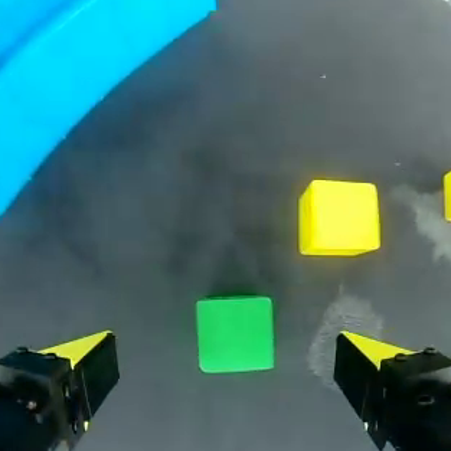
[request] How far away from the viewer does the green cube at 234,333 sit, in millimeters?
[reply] Roughly 113 mm.
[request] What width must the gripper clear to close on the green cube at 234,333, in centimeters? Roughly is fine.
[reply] Roughly 3 cm.
